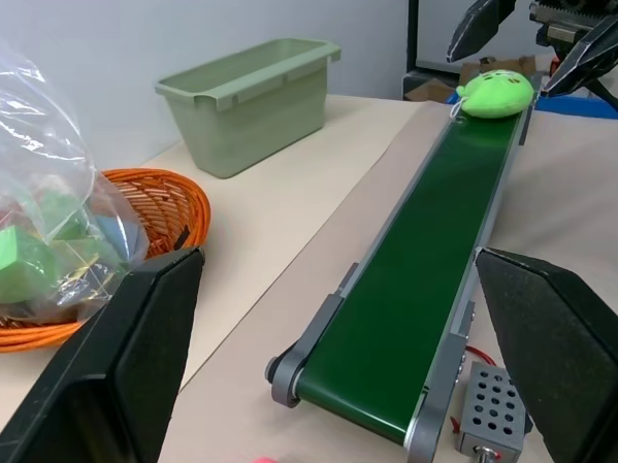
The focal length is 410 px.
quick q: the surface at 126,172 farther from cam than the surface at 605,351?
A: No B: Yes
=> B
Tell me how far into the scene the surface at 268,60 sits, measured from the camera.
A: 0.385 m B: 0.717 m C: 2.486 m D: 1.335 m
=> B
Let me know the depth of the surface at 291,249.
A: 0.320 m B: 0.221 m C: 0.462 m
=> C
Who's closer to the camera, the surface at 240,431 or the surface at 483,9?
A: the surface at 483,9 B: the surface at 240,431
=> A
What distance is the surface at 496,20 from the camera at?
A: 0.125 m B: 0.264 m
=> B
